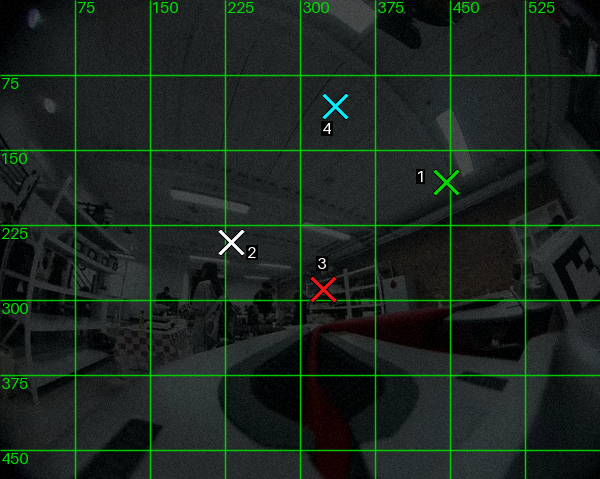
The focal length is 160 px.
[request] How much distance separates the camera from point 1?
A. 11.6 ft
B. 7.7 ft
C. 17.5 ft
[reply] B
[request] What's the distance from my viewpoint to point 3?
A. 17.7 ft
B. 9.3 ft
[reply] A
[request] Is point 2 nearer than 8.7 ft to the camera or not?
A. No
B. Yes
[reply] A
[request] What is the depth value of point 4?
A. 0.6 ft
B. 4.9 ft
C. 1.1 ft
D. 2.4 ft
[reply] B
